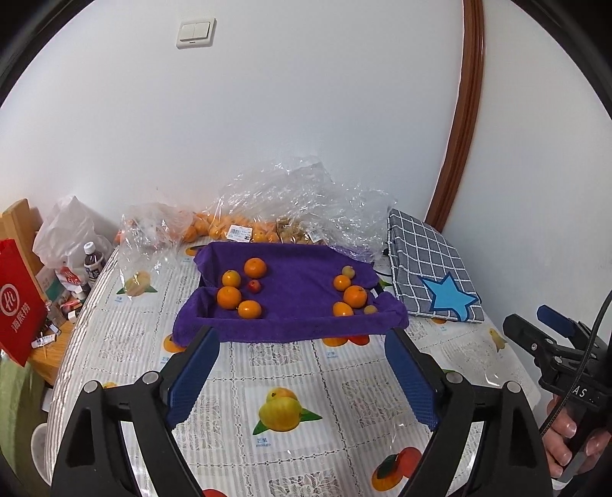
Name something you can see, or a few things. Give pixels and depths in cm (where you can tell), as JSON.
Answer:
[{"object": "purple towel", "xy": [295, 321], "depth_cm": 33.6}, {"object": "bottle", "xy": [94, 262]}, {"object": "red paper bag", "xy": [17, 302]}, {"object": "blue star", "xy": [451, 297], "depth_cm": 45.9}]

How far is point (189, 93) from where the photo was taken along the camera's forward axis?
40.1 centimetres

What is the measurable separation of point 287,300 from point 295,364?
126 mm

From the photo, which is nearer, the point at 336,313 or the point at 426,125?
the point at 336,313

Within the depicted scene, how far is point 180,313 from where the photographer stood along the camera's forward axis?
316 mm

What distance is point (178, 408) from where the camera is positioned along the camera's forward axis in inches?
2.49

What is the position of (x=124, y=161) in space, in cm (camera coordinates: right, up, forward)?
(-47.4, 27.5, 44.6)

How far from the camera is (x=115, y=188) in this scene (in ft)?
1.56

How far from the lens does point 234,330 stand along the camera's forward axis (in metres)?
0.32

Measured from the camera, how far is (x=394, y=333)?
0.11 metres

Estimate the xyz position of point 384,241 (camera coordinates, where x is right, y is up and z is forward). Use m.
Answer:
(0.193, 0.056, 0.531)

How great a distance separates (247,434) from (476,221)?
30.97 inches

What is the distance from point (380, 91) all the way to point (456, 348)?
653 millimetres

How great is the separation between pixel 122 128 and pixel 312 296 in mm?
633

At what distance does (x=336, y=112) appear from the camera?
0.51 m

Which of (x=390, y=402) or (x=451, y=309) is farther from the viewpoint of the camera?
(x=451, y=309)

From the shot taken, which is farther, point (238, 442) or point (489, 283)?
point (489, 283)

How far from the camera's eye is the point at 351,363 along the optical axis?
33.1 centimetres
